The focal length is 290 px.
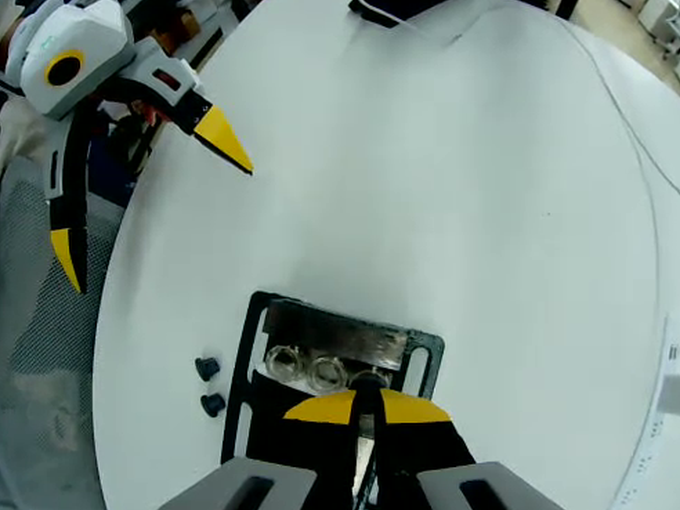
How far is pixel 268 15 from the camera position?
0.299 metres

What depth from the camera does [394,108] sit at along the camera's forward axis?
9.06 inches

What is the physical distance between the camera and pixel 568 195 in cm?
19.2

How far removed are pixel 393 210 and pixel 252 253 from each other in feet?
0.360

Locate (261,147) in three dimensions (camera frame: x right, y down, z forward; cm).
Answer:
(-6.9, -9.3, 23.7)

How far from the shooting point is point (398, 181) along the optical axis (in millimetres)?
213

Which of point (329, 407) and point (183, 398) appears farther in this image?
point (183, 398)

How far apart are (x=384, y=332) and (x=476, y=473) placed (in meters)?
0.103

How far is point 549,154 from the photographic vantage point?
0.665ft

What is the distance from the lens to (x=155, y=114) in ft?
0.608

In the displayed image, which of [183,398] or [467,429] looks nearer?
[467,429]

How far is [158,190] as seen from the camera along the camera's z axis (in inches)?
9.67

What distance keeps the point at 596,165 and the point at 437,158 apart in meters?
0.173

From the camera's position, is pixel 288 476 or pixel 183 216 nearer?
pixel 288 476

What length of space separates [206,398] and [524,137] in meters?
0.341

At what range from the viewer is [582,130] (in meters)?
0.204

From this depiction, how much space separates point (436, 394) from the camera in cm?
17.5

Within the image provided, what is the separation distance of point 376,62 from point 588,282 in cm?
28.3

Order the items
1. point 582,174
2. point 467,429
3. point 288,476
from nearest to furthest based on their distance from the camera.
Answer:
point 288,476 → point 467,429 → point 582,174

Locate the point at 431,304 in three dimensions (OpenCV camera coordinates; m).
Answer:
(0.062, 0.034, 0.190)

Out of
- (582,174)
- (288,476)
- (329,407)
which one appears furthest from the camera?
(582,174)

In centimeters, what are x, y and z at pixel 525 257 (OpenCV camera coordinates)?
(13.8, 0.2, 18.7)

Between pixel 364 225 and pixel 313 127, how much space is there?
0.101 metres
